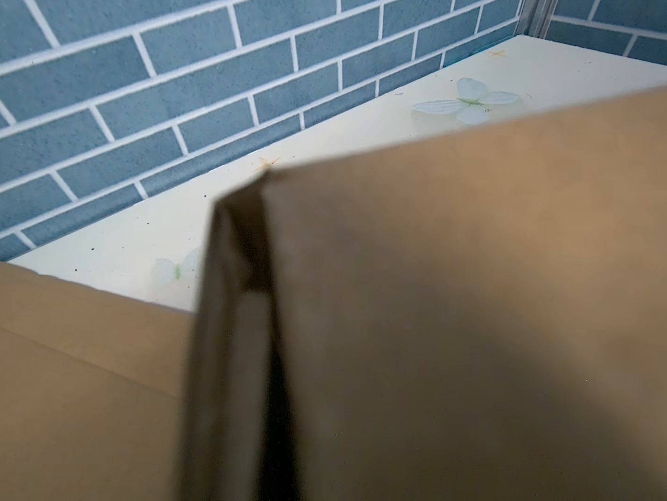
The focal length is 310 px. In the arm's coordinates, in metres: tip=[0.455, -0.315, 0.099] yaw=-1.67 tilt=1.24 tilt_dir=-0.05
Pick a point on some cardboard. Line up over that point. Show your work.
Cardboard: pixel (23, 385)
Going straight down, the gripper lands at: (320, 487)
Gap right in the picture: about -0.202 m
Gap up in the picture: about 0.059 m
Picture right, in the arm's axes = (cos(yaw), sin(yaw)) = (cos(-1.67), sin(-1.67)) = (-0.099, -0.995)
Picture up, in the arm's axes = (-sin(yaw), cos(yaw)) = (0.995, -0.099)
Move = gap right * picture right + gap up * picture up = -0.202 * (-0.099, -0.995) + 0.059 * (0.995, -0.099) = (0.079, 0.195) m
Goal = tip + move = (0.455, -0.315) + (0.079, 0.195) = (0.534, -0.120) m
Length of the move = sqrt(0.079^2 + 0.195^2) = 0.210 m
Lined up before the move (within 0.02 m)? 0.210 >= 0.02, so no
